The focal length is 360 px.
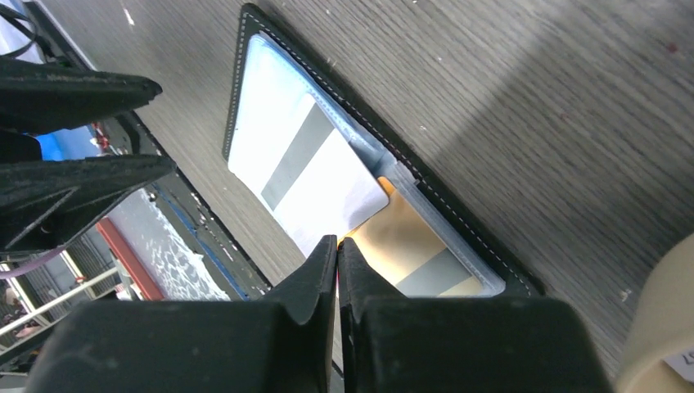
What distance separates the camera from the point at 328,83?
0.134m

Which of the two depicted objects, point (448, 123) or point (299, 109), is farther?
point (299, 109)

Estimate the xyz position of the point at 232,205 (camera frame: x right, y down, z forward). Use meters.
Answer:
(-0.082, 0.004, 0.263)

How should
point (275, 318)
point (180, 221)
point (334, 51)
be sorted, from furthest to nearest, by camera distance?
point (180, 221) → point (334, 51) → point (275, 318)

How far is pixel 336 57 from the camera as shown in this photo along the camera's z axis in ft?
0.433

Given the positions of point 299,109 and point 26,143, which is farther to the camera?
point 26,143

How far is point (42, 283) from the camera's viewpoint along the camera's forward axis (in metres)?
3.080

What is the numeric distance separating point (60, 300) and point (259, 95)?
3.855 meters

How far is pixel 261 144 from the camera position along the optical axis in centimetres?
17.6

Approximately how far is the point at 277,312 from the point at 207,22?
18.2 centimetres

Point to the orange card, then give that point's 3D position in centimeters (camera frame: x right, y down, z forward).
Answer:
(404, 241), at (2.4, 1.5, 13.5)

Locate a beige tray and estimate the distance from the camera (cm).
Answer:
[666, 320], 6.4 cm

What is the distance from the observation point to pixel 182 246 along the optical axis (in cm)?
40.0

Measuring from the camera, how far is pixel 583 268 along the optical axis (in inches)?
4.15

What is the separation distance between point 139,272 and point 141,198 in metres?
0.304

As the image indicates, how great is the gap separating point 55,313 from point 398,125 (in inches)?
155.77

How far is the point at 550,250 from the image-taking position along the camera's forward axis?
0.110 meters

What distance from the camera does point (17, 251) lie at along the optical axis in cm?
15.7

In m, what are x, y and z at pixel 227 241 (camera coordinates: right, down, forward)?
(-0.099, 0.035, 0.304)

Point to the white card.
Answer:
[307, 175]
